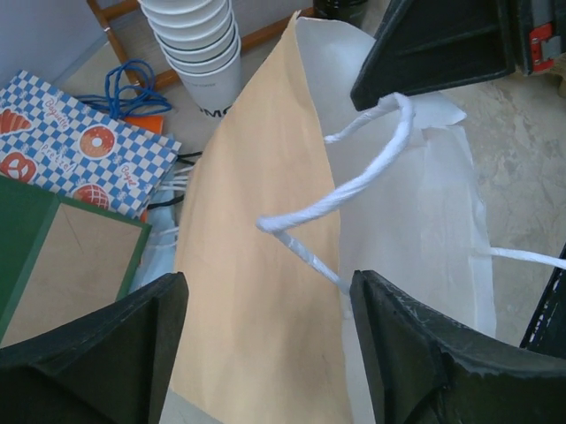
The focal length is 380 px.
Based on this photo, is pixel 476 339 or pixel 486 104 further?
pixel 486 104

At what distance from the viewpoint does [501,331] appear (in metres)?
0.414

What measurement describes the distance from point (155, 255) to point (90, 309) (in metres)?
0.089

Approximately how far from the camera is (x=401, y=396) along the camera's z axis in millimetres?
98

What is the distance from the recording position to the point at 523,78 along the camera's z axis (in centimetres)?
53.3

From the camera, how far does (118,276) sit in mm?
421

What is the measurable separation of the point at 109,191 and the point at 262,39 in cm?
30.6

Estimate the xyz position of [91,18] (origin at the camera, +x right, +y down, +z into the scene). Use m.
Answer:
(-0.296, -0.300, 0.590)

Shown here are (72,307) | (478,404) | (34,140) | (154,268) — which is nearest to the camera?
(478,404)

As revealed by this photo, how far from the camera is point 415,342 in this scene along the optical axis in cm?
8.7

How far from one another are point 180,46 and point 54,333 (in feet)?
1.205

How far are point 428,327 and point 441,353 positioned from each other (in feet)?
0.050

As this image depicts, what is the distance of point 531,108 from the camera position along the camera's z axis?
1.692 ft

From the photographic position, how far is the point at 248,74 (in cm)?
55.5

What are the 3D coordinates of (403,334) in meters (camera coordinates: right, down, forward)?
(0.031, 0.031, 0.096)

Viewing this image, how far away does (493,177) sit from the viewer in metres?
0.482

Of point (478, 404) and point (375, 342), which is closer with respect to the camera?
point (478, 404)
